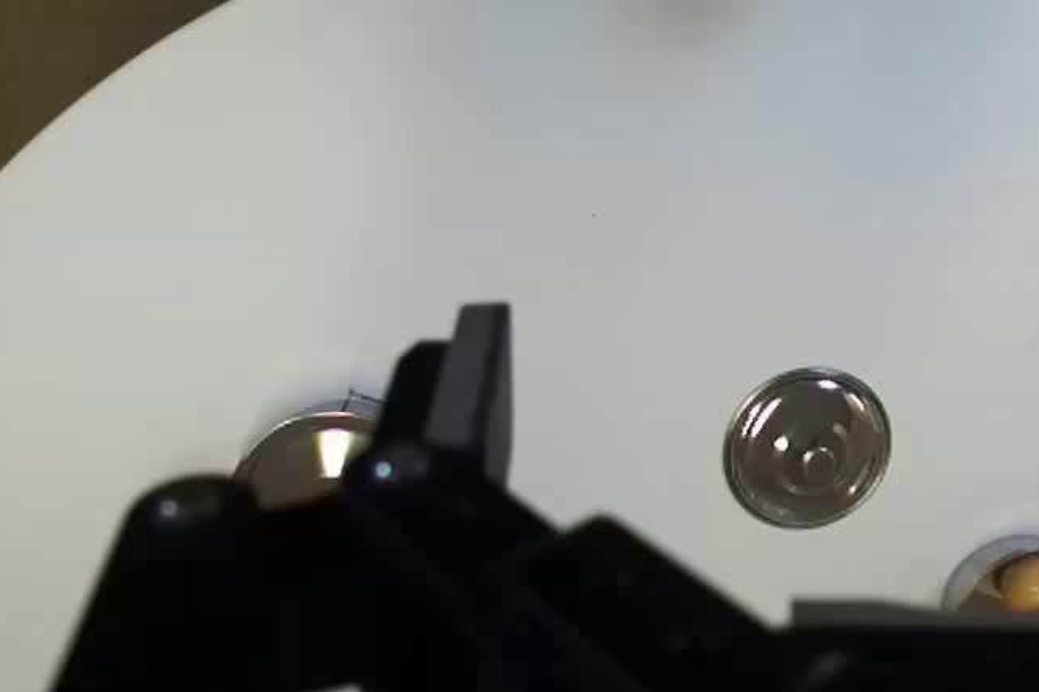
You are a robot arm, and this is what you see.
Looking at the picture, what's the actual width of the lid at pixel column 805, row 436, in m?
0.092m.
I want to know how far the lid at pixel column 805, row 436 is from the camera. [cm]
63.6cm.
